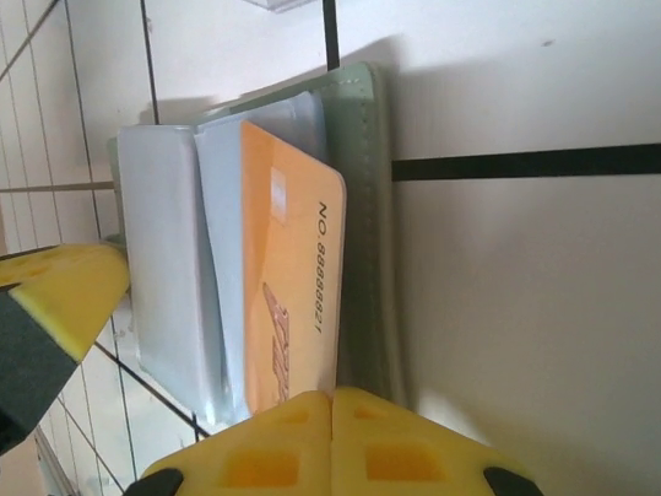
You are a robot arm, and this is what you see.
Operator: Estimate the distance between the camera and the point at (195, 116). Roughly is fine.
Robot: roughly 15 centimeters
Operator: Given the point at (303, 476) and the point at (195, 323), return the one closer to the camera.
Robot: the point at (303, 476)
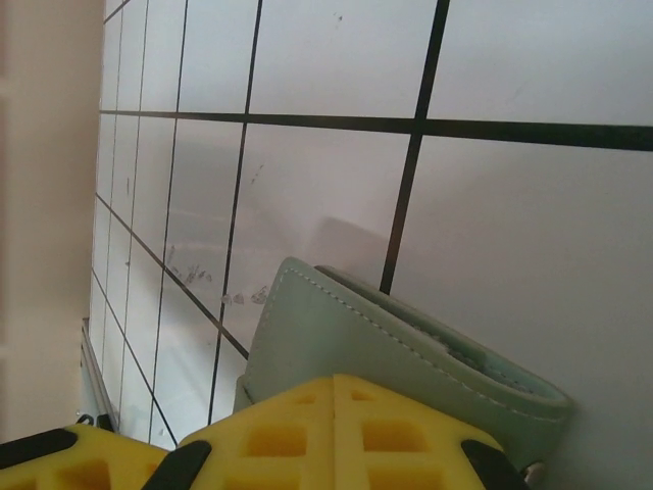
Operator: Estimate the distance between the camera and the point at (547, 354). Roughly is fine.
Robot: roughly 8 centimeters
Operator: Given the point at (462, 434) and the point at (143, 77), return the one closer to the camera.
Robot: the point at (462, 434)
